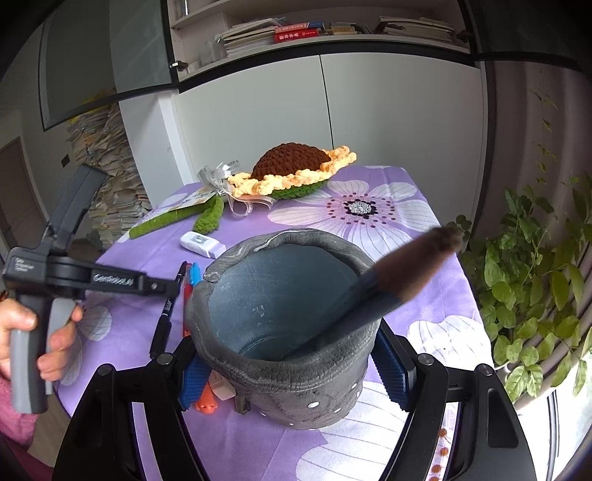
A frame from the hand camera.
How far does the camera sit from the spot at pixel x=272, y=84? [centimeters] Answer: 54.9
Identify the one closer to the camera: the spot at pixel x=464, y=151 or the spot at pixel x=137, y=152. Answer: spot at pixel x=464, y=151
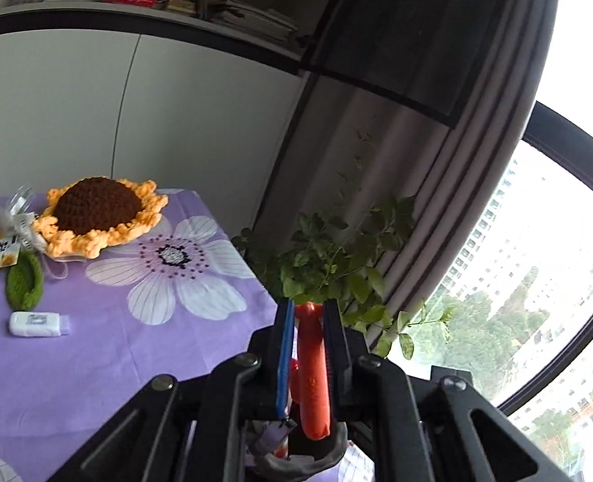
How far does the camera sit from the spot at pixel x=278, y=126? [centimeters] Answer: 85.4
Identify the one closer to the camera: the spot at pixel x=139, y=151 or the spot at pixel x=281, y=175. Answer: spot at pixel x=139, y=151
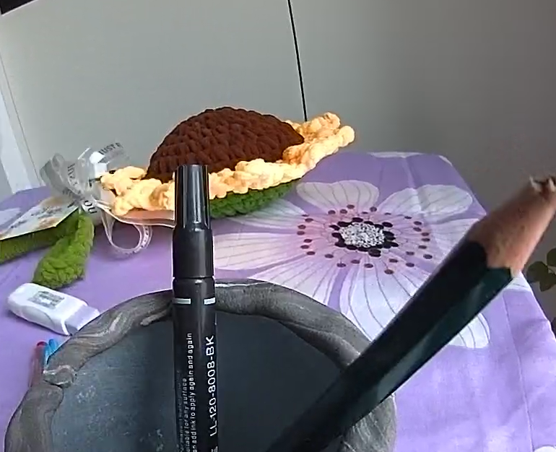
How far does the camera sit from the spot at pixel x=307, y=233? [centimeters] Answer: 34.0
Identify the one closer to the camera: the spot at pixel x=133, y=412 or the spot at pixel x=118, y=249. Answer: spot at pixel x=133, y=412
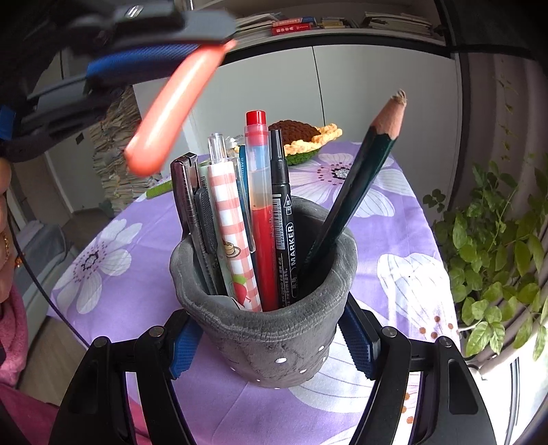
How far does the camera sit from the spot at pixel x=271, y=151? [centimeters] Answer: 7.6
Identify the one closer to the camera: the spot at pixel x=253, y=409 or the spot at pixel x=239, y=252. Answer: spot at pixel x=239, y=252
